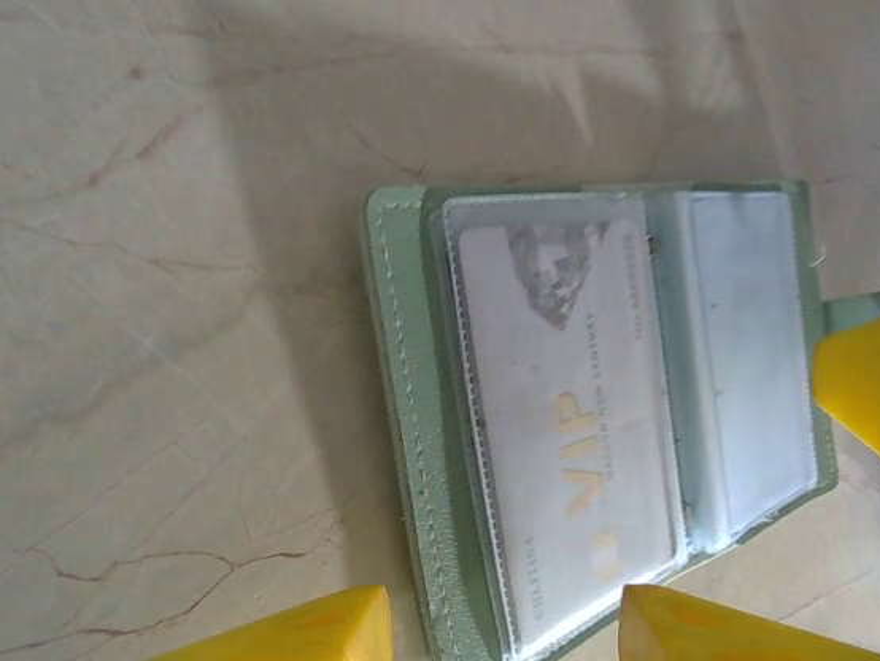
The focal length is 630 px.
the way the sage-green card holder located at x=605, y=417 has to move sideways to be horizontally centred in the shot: left.
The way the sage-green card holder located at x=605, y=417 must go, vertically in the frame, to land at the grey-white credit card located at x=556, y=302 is up.
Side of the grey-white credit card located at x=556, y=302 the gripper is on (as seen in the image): left
